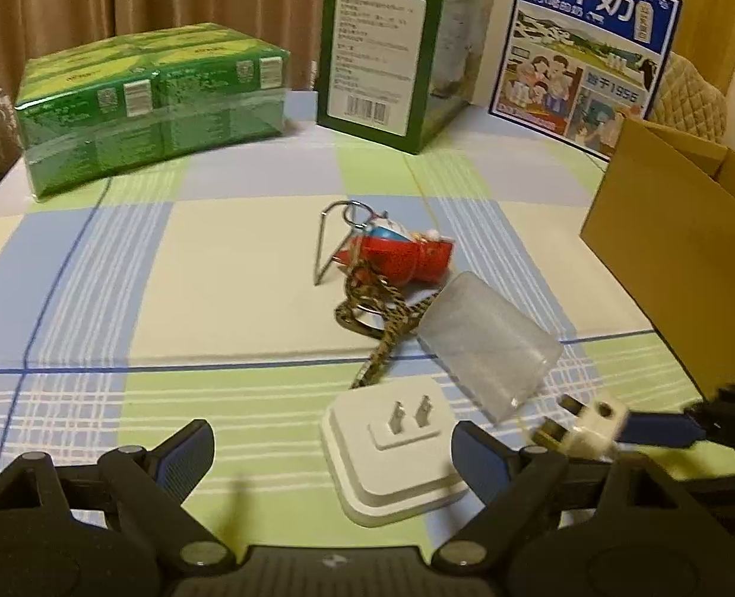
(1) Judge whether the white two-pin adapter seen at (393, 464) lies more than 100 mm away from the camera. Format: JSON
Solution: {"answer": true}
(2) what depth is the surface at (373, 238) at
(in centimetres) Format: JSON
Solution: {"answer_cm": 26.6}
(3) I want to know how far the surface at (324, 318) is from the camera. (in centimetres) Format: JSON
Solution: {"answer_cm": 26.9}
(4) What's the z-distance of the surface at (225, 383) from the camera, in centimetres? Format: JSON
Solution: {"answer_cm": 22.5}
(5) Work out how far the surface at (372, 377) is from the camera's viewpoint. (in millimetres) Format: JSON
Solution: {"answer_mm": 241}
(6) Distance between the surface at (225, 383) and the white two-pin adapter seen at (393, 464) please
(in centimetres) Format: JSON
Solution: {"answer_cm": 10.2}
